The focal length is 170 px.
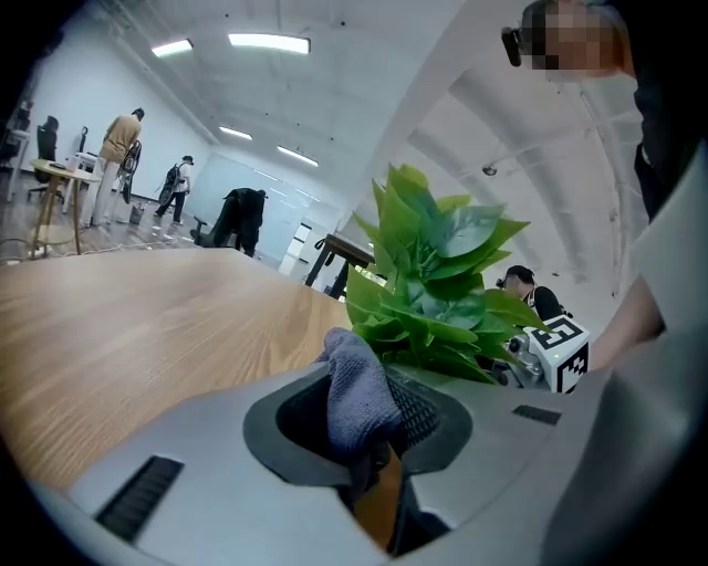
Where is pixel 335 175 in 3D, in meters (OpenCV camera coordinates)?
(-0.507, -3.079, 4.338)

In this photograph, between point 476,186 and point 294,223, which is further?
point 294,223

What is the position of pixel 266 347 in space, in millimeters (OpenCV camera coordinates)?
(-139, 106, 239)

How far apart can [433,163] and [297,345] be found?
401.9 cm

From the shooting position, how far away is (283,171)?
4251 millimetres

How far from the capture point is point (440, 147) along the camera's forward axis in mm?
2367

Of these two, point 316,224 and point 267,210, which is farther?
point 316,224

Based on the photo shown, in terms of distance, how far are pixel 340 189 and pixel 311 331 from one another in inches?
204.98

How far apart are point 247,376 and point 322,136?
5037 millimetres

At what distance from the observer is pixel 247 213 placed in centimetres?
153.4

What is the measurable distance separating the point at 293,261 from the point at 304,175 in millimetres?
2765

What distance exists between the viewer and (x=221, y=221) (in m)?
1.425

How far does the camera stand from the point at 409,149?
110.23 inches

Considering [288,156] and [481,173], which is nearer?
[481,173]

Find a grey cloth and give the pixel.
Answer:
(356, 389)

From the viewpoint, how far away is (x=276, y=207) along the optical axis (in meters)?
4.538

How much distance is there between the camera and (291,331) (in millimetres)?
329

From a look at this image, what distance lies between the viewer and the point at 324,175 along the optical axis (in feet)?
14.296
